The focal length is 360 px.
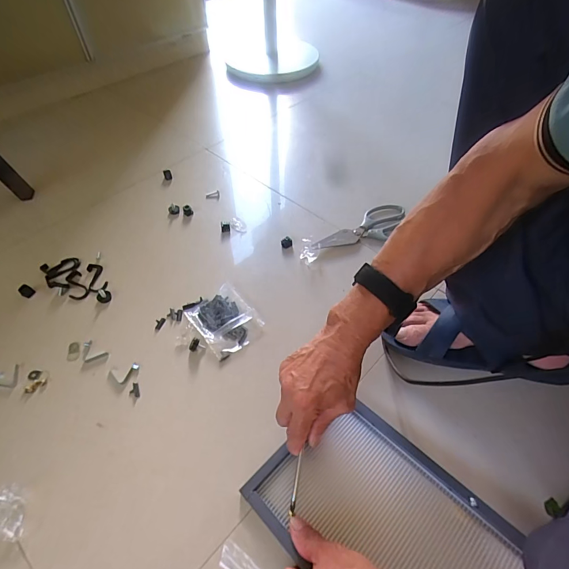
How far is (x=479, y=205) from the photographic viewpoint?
314mm

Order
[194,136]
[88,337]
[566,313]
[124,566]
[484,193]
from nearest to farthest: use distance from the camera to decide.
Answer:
[484,193] → [124,566] → [566,313] → [88,337] → [194,136]

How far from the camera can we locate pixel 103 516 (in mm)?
387

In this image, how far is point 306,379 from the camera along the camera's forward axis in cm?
36.9

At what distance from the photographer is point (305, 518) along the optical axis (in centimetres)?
38.0

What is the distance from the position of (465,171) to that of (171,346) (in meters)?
0.424

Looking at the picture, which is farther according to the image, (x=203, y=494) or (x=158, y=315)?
(x=158, y=315)

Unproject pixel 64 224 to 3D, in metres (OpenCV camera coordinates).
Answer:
(-0.406, -0.110, 0.664)

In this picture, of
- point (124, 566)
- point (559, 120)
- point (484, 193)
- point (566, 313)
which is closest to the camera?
point (559, 120)

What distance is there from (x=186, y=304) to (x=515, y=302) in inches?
17.67

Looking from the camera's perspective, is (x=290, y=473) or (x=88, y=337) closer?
(x=290, y=473)

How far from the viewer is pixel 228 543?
14.49 inches

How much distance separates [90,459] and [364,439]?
0.325 m

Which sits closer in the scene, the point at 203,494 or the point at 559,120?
the point at 559,120

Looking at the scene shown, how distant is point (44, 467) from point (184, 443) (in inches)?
6.19

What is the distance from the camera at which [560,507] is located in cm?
38.8

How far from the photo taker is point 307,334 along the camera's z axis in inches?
20.74

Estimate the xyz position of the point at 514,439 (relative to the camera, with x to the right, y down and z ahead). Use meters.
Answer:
(0.283, 0.190, 0.433)

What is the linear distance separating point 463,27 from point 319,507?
1.833 meters

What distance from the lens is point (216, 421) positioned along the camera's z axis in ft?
1.478

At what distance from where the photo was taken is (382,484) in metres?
0.401

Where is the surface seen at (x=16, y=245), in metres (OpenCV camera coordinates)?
(-0.473, -0.070, 0.637)

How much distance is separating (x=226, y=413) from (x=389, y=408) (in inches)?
8.21
